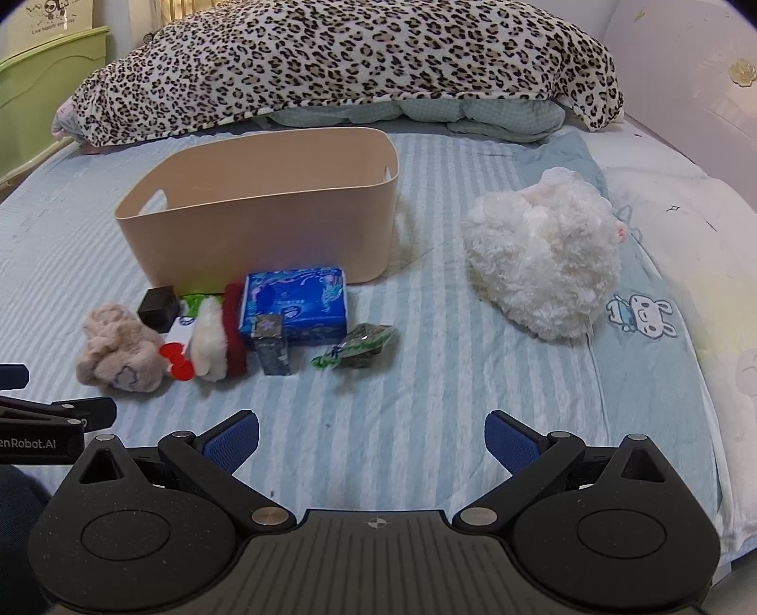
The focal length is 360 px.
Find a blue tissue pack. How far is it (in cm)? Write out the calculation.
Position in the image: (308, 297)
Endpoints: (241, 306), (346, 306)
Apparent size = 346 - 241 = 105 px
True size ≈ 9.4 cm
Distance from the camera = focal length * true size / apparent size = 360 * 9.4 / 105 = 32.2 cm
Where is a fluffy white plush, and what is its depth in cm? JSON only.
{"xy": [542, 246], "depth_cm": 28.7}
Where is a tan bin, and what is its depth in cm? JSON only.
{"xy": [285, 199], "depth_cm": 27.4}
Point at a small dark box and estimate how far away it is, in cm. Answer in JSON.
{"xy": [159, 308], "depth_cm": 30.6}
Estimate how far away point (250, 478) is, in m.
0.241
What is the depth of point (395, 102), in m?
0.694
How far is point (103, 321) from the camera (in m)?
0.254
